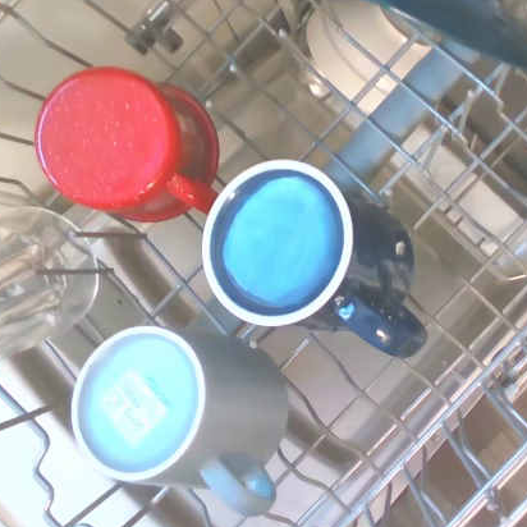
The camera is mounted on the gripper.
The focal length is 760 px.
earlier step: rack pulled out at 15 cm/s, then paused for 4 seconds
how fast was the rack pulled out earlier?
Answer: 15 cm/s
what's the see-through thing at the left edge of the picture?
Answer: a clear drinking glass
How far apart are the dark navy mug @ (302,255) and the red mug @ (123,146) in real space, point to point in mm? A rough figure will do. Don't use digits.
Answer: one hundred eighteen millimetres
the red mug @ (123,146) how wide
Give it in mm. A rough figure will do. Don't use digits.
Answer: one hundred two millimetres
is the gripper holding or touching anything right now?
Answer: no, there's nothing to be seen in a gripper's grasp here.
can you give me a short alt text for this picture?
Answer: a few upside-down mugs and a clear glass sit in a wire dishwasher rack, seen from above.
